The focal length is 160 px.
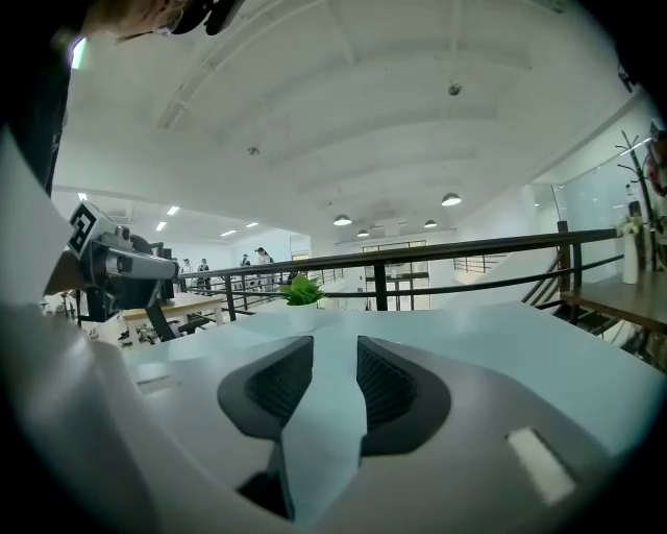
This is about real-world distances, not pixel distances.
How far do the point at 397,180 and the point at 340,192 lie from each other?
1.970 m

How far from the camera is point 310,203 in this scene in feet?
18.190

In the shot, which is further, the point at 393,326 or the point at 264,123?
the point at 264,123

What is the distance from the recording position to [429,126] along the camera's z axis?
2445mm

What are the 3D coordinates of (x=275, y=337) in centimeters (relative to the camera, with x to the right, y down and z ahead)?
(-19.5, 25.9, 48.1)

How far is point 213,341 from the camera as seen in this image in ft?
1.396

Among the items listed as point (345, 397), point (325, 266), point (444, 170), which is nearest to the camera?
point (345, 397)

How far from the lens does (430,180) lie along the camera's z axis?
4.475m

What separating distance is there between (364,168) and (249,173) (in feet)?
10.005

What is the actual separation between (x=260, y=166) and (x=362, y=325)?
14.090 feet

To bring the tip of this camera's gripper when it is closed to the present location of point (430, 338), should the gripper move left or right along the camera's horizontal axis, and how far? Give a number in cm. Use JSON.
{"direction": "right", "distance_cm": 27.5}

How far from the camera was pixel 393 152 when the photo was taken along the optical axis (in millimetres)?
3422

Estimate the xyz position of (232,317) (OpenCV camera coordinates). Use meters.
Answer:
(-1.006, 0.572, 1.367)

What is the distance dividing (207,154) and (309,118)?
210.9cm

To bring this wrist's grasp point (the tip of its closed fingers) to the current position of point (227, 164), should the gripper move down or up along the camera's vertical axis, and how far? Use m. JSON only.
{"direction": "up", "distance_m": 2.130}

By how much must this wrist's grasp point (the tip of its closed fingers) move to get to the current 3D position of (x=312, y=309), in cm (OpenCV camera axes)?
(-6.6, 11.1, 40.6)

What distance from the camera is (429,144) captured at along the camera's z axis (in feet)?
9.774

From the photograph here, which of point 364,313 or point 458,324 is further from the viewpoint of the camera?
point 364,313

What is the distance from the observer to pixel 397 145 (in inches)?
124.16

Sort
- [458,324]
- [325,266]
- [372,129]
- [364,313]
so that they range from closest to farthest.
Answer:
[458,324]
[364,313]
[325,266]
[372,129]

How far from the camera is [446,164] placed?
3.577 metres

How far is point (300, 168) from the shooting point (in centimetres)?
383.0

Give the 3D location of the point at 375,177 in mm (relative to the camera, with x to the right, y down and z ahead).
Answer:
(1304, -2570, 4505)

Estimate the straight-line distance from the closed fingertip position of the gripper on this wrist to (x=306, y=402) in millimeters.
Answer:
220

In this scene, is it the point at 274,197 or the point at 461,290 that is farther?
the point at 274,197

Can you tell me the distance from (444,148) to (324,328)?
485.8 cm

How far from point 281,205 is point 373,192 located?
10.606 ft
